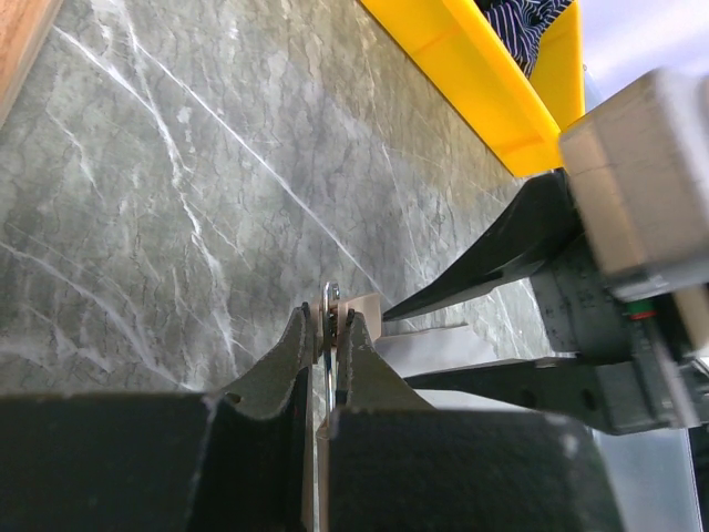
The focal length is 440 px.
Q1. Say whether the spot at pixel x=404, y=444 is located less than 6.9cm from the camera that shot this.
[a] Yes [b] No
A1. a

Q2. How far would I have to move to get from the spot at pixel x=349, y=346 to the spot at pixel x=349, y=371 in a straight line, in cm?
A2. 1.6cm

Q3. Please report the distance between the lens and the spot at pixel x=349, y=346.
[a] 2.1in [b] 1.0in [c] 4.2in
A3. c

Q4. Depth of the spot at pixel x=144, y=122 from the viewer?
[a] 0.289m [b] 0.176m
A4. b

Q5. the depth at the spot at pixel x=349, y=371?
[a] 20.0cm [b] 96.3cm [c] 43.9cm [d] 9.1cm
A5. d

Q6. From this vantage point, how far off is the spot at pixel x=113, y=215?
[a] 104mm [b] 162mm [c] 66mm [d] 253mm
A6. b

